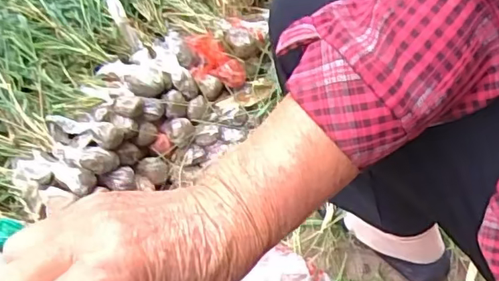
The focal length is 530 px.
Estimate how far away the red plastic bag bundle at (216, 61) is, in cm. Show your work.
Edges: (185, 37), (243, 86)
True size: about 11.5 cm
Size in the image = sqrt((243 - 185)^2 + (86 - 37)^2) = 76 px
Depth = focal length * true size / size in the image = 530 * 11.5 / 76 = 80.2 cm
